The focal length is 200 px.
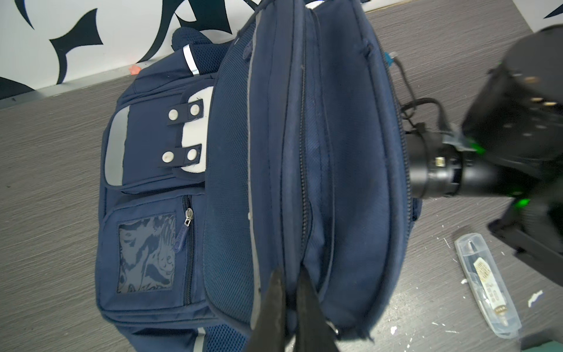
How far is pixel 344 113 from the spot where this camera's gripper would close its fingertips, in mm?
84

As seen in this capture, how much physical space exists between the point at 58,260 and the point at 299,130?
428 mm

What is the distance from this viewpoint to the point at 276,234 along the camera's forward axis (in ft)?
0.27

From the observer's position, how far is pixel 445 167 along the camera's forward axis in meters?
0.16

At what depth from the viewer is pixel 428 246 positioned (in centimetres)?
32.0

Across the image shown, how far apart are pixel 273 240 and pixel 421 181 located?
0.461 feet

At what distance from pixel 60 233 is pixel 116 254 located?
0.13 metres

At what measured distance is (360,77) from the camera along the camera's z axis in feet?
0.32

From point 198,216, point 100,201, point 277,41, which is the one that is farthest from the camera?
point 100,201

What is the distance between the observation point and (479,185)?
15.7 cm

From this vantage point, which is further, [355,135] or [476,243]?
[476,243]

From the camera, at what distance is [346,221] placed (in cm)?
9.6

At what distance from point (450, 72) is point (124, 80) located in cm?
63.8

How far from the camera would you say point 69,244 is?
0.986 ft

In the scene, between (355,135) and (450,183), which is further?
(450,183)

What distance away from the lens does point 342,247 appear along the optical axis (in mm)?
94

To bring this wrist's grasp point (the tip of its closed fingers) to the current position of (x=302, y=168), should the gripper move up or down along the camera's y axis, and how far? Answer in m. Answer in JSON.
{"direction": "up", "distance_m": 0.051}

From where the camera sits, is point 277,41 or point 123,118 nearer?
point 277,41

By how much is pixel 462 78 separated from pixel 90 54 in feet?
2.35

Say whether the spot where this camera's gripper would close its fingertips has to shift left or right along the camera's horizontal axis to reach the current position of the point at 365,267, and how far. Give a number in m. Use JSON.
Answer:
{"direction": "right", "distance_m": 0.036}

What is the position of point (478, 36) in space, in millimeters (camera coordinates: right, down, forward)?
(418, -272, 424)

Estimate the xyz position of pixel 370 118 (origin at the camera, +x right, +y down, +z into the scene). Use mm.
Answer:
(40, -23, 93)

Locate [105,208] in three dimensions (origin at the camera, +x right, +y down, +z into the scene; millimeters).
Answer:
(-261, 51, 283)

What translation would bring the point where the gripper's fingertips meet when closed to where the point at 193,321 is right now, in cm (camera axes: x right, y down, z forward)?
(-10.8, 11.4, 13.3)

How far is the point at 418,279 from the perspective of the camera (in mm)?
308

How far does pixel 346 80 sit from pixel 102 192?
1.191ft

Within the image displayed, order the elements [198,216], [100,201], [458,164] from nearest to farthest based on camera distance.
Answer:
[458,164], [198,216], [100,201]
